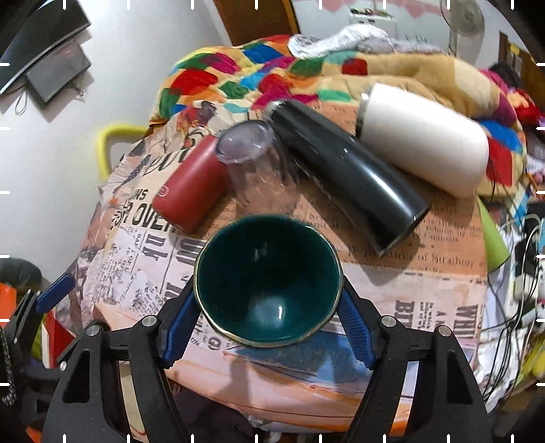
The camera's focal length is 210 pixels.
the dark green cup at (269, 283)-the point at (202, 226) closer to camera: dark green cup at (269, 283)
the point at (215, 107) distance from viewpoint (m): 0.448
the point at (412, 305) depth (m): 0.140
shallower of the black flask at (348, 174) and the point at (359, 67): black flask at (348, 174)
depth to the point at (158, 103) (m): 0.659
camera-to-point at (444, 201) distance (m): 0.164
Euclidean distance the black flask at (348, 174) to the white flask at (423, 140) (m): 0.084
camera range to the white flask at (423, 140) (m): 0.136
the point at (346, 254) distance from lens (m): 0.180
